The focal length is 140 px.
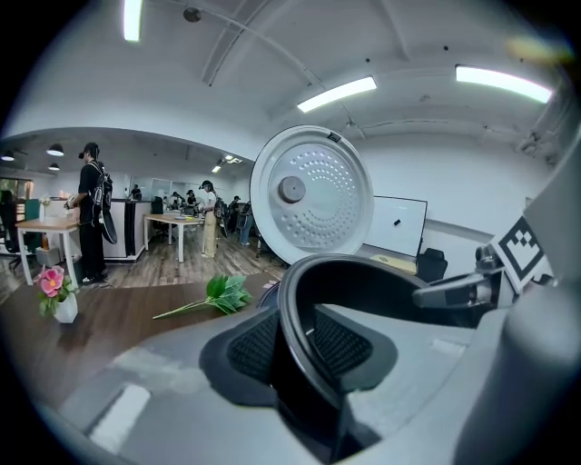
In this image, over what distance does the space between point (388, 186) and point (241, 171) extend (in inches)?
194.35

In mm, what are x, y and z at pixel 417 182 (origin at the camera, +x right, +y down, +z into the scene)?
(2031, -939, 1766)

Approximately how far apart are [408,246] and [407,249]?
0.052 m

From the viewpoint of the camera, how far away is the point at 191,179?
14.052 ft

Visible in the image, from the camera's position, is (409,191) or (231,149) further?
(231,149)

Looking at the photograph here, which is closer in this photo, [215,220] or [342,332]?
[342,332]

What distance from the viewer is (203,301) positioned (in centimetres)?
36.1

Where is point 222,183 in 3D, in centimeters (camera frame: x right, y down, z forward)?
(-279.7, -213.0, 475.3)

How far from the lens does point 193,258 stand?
7.491 ft

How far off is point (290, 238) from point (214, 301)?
31.5 cm

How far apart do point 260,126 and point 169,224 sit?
3032 millimetres

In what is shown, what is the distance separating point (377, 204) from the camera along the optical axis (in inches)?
85.25

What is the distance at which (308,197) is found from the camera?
23.2cm

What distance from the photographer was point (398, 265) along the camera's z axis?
5.060ft

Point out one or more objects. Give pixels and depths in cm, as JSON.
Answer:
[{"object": "pot", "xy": [382, 278], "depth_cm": 19.8}]

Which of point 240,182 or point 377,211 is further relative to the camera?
point 240,182

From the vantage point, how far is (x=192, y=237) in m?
3.517

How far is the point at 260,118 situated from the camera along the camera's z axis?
2.367 metres
